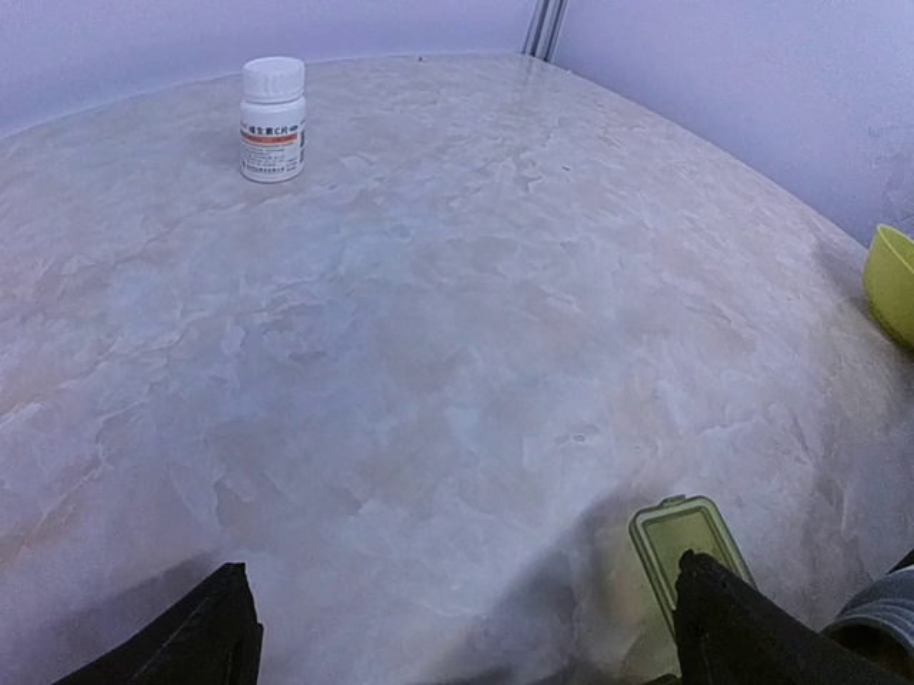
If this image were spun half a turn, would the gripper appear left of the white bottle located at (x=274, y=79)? yes
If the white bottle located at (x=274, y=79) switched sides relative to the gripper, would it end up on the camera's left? no
